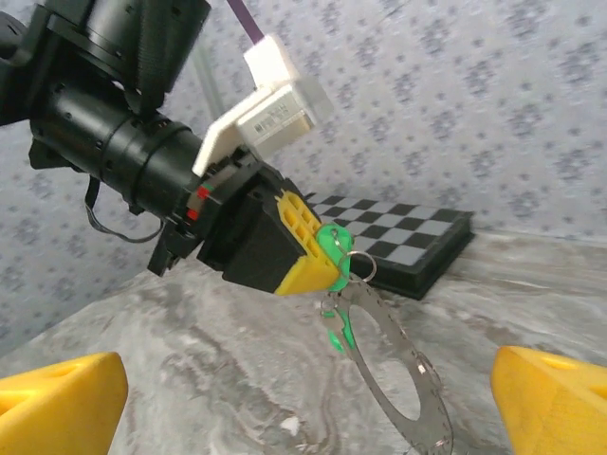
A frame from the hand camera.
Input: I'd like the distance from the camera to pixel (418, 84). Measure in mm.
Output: 582
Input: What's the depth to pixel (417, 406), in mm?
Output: 353
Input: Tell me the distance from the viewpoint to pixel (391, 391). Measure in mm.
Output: 373
